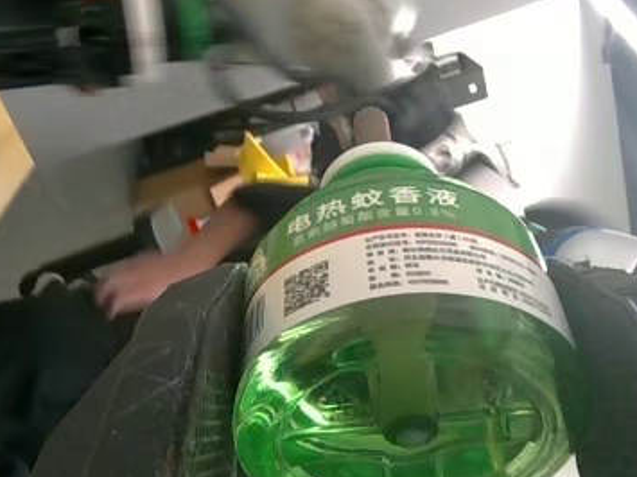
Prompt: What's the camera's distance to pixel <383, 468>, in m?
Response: ~0.090 meters

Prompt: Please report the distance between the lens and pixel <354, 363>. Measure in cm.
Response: ~7.8 centimeters

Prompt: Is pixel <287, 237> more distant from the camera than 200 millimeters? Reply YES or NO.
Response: NO

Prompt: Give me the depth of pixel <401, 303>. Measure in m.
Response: ~0.074 meters

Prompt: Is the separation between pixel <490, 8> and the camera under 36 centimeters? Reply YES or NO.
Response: NO

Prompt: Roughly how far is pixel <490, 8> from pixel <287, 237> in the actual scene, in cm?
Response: ~84.4 centimeters

